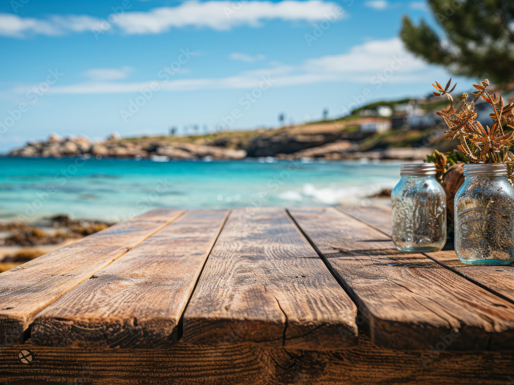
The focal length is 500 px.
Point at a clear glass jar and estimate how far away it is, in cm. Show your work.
Pixel: (418, 210)
Edge pixels: (417, 164), (420, 251)
Apparent span = √((420 - 417)² + (251 - 164)²) = 87 px
Real span ≈ 14.1 cm
Depth = focal length × real span / apparent span = 500 × 14.1 / 87 = 81.0 cm
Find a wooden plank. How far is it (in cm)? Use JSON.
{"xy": [26, 288], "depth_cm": 71.2}
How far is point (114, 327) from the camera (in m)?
0.654
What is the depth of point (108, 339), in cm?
65.5
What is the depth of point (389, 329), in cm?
64.2
